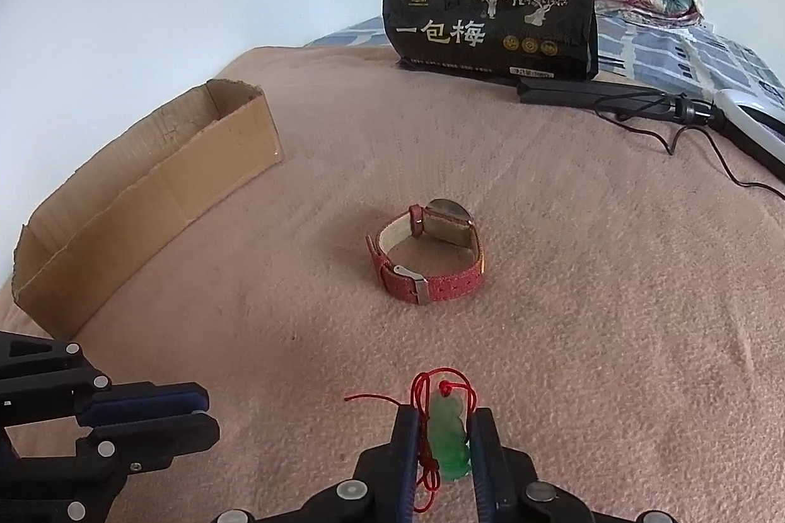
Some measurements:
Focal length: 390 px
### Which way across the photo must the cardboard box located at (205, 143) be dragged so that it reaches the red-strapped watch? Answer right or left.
Right.

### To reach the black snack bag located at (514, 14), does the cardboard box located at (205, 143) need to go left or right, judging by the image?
Right.

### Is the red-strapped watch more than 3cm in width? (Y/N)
Y.

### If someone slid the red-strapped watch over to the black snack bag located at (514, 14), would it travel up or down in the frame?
Up.

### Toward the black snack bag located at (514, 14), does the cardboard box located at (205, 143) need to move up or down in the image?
Up.

